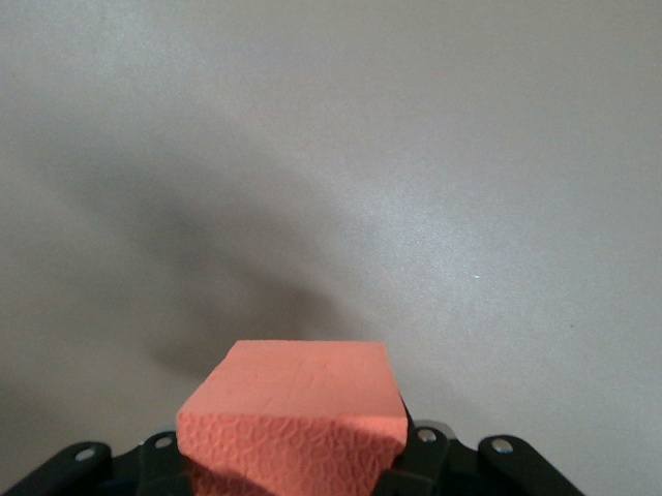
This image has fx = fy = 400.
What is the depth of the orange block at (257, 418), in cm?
10.4
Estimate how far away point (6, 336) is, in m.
0.234
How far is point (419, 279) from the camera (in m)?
0.232
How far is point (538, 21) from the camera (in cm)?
22.2
